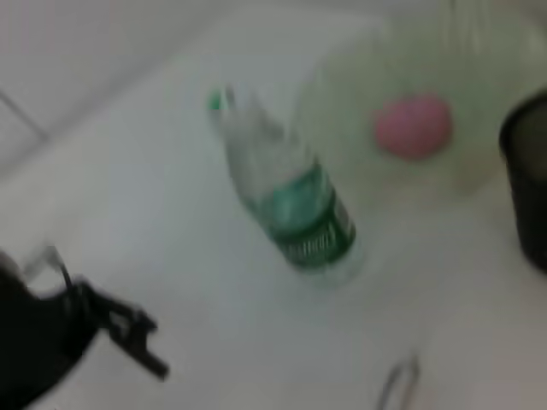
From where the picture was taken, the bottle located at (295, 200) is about 13 inches away.
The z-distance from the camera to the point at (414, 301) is 14 inches.
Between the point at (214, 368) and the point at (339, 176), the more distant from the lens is the point at (339, 176).
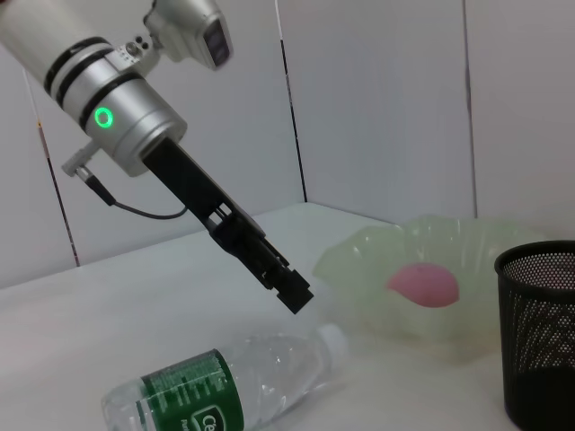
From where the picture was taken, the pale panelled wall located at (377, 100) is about 30 inches away.
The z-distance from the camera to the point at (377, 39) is 28 inches.
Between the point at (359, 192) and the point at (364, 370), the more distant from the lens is the point at (359, 192).
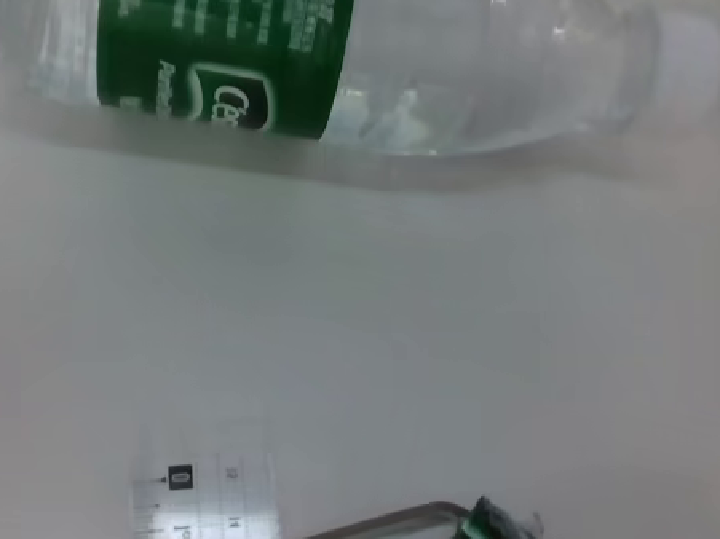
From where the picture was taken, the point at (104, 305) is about 9 inches away.
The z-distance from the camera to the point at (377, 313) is 9 inches.
